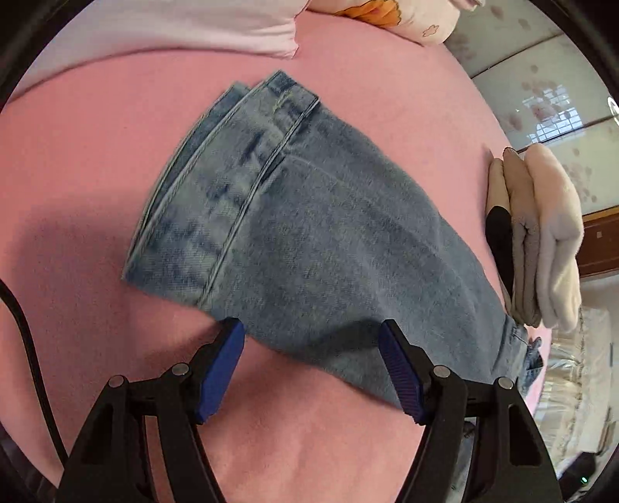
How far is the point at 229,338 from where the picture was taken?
87 millimetres

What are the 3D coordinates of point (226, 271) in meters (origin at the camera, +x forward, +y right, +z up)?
(0.099, -0.035, -0.004)

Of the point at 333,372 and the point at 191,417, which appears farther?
the point at 333,372

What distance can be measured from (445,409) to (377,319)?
7.4cm

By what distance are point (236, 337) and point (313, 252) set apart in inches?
2.06

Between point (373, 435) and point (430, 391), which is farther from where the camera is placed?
point (373, 435)

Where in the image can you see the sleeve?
(310, 232)

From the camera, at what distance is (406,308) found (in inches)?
5.53

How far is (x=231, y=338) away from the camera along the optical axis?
0.290 feet

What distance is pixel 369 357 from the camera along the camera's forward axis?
0.12 metres

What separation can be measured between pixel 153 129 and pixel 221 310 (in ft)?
0.32

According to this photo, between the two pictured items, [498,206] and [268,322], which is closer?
[268,322]

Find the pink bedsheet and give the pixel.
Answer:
(77, 155)

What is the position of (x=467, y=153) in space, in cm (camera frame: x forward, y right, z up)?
(27.1, 24.1, 16.3)

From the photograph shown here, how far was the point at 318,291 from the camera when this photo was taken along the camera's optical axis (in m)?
0.11

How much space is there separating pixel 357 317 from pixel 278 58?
0.19 m

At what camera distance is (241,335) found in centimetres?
9.7

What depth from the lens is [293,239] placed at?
0.361 ft

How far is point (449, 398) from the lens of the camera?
0.05 meters
